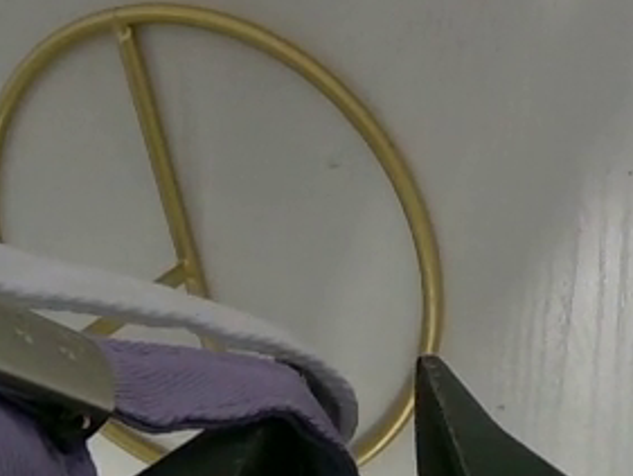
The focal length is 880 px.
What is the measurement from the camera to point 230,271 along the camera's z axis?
0.24m

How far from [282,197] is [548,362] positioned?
3.13 inches

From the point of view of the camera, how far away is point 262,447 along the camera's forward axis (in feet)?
0.34

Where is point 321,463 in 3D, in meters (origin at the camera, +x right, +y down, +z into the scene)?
(0.001, 0.035, 0.136)

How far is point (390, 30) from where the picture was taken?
0.20 metres

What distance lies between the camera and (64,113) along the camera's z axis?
0.819 ft

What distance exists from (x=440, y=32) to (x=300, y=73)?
3.6 centimetres

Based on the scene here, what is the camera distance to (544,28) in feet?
0.62

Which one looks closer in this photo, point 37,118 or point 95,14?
point 95,14

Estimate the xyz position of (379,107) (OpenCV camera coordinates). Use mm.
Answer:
(15, -31, 210)

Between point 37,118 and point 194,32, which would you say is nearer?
point 194,32

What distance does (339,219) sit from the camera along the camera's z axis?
0.23 meters

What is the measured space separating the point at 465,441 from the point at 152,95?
0.16 meters

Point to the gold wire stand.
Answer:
(215, 21)

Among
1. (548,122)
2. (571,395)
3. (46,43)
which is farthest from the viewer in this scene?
(46,43)

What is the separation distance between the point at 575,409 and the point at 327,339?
0.07 metres

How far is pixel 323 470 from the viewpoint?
0.14m

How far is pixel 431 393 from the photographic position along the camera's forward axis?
4.88 inches
